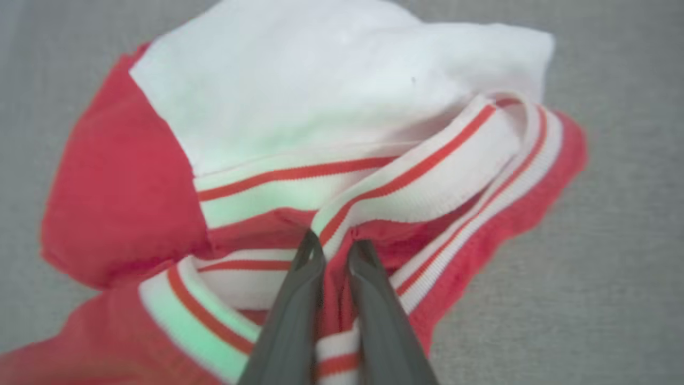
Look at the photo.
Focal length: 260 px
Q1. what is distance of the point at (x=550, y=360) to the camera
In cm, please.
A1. 11.3 cm

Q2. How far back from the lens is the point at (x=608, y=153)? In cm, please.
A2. 12.8 cm

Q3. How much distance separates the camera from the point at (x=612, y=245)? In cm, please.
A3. 12.0 cm

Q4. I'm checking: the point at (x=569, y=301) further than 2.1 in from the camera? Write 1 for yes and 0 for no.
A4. 1

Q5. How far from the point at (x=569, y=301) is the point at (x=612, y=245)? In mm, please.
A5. 35 mm

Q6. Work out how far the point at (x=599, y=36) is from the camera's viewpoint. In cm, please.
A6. 14.3 cm

